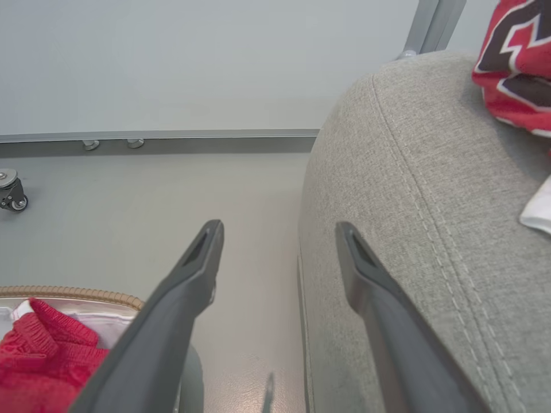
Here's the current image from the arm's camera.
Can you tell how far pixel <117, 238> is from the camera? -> 0.508 metres from the camera.
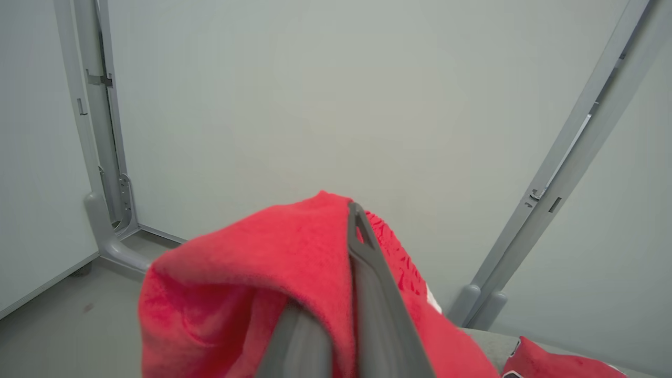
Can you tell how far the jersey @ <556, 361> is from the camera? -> 0.234 metres from the camera.
